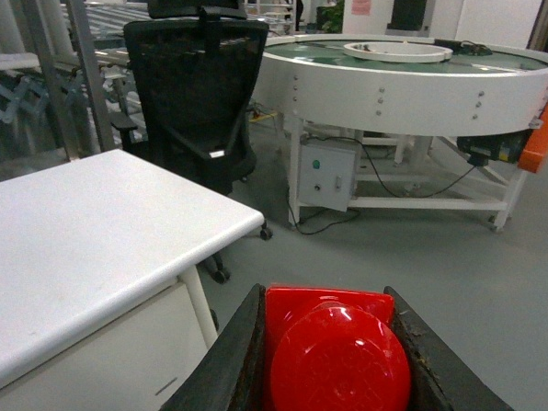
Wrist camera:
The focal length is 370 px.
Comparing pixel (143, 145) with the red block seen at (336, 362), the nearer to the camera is the red block seen at (336, 362).
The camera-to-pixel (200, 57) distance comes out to 4ft.
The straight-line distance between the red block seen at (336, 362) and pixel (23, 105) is 6ft.
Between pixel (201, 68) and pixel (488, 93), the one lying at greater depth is pixel (488, 93).
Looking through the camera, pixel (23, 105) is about 5ft away.
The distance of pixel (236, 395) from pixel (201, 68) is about 4ft.
